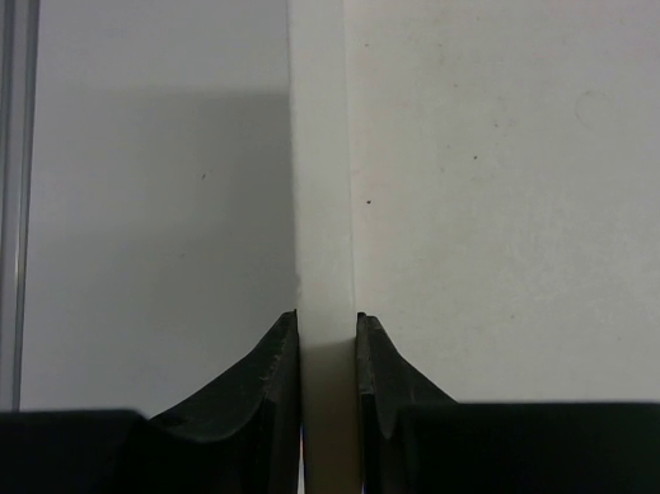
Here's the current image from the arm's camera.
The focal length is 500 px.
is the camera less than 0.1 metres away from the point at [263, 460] Yes.
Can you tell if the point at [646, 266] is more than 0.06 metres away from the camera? Yes.
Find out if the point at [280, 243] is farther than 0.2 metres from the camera Yes.
